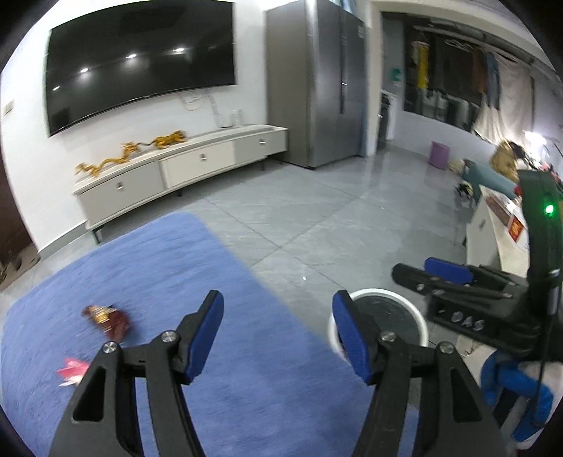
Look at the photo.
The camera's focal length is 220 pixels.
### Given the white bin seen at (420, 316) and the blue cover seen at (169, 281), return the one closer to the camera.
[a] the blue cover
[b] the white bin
[a]

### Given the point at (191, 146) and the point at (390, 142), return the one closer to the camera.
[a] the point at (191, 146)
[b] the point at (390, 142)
[a]

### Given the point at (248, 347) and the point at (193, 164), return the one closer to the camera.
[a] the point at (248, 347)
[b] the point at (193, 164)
[a]

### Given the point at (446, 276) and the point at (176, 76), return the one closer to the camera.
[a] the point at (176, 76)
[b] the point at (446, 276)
[b]

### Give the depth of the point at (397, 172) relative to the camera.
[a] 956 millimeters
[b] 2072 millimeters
[b]

